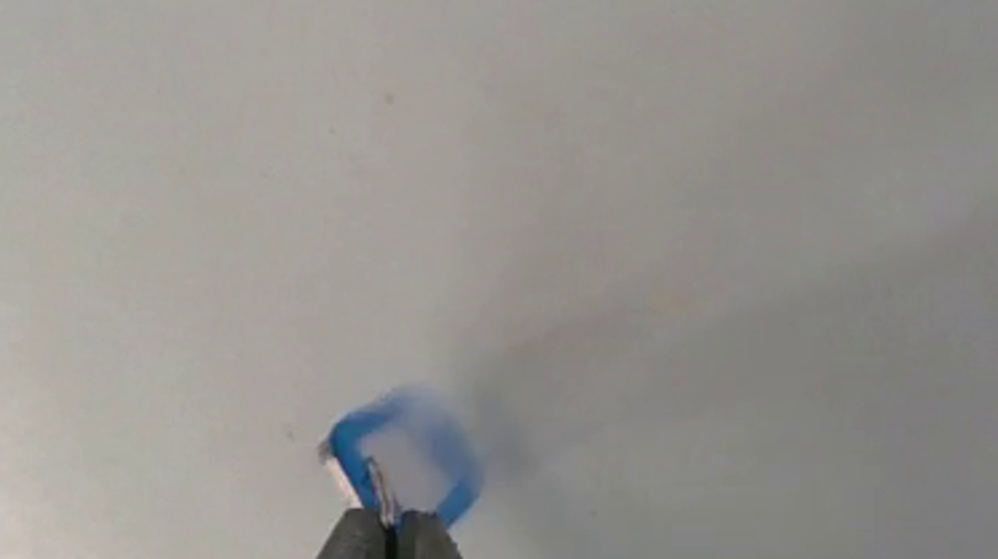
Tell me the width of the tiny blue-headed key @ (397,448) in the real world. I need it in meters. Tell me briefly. The width of the tiny blue-headed key @ (397,448) is 0.023m.
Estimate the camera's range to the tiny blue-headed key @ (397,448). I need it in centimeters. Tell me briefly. In this image, the depth of the tiny blue-headed key @ (397,448) is roughly 21.0cm.
